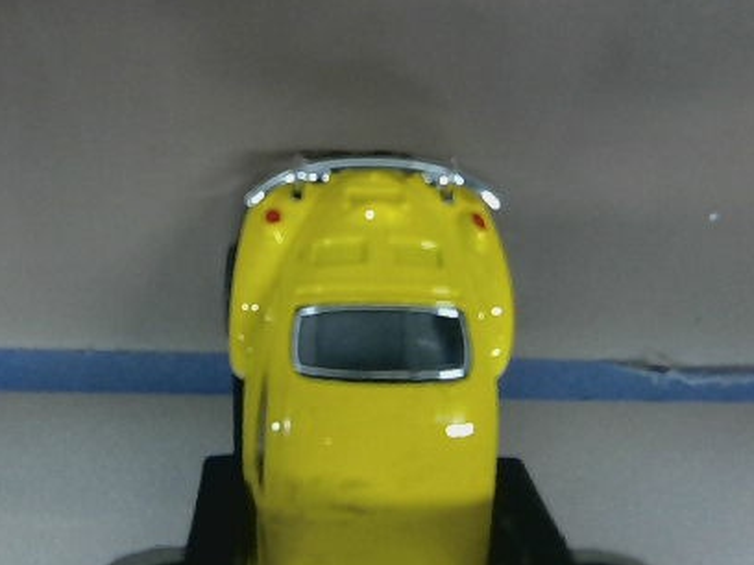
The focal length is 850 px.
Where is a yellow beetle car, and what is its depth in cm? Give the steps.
Position in the image: (372, 301)
Endpoints: (241, 398), (496, 398)
Size in the image = 496 − 241 = 255 px
Physical size ≈ 4.1 cm
Depth = focal length × physical size / size in the image = 850 × 4.1 / 255 = 13.7 cm
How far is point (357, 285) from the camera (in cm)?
13.4
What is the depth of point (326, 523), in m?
0.131
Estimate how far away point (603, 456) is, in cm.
18.3
